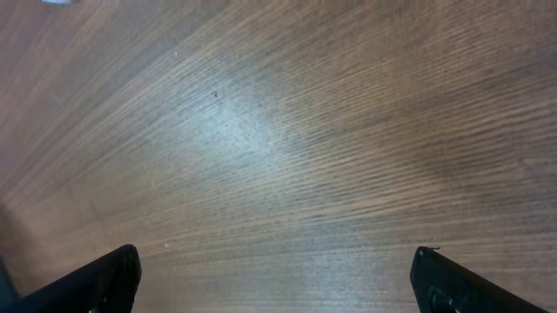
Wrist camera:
Q1. How far is pixel (46, 291) from me, looking through this camera?
A1. 62 mm.

Q2. distance camera pixel (383, 298)
A2. 177 mm.

Q3. Give me the depth of pixel (20, 284).
A3. 474 mm.

Q4. Tell me how far into the scene pixel (125, 220) sits, measured from the camera.
A4. 288 mm.

Q5. Which is further off, pixel (23, 254) or pixel (372, 196)?
A5. Pixel (23, 254).

Q6. At what distance from the camera does pixel (238, 179) appear?
A6. 209 mm.

